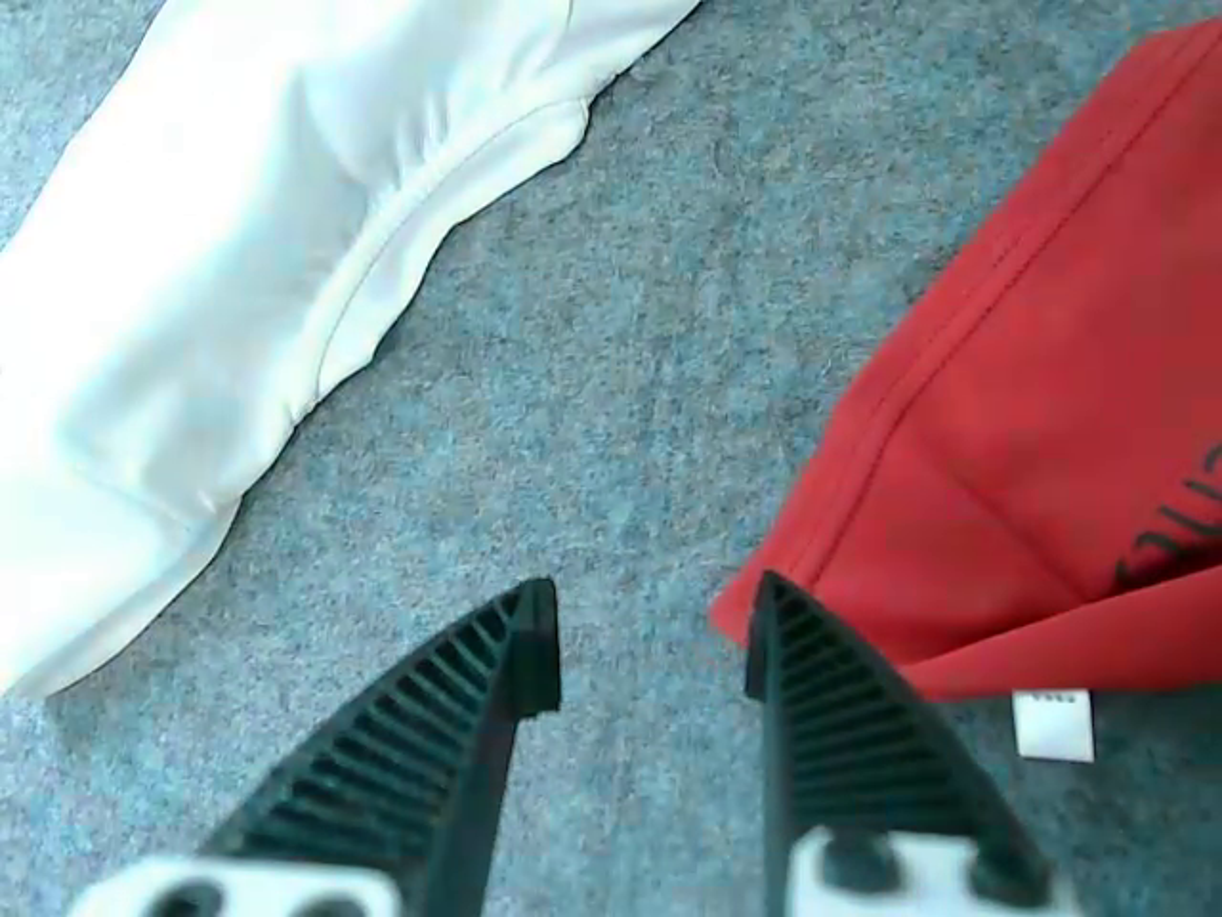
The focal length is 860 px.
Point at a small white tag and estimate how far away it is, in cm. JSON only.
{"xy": [1054, 730], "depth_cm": 19.8}
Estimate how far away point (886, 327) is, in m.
0.241
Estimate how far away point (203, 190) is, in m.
0.255
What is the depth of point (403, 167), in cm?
28.0
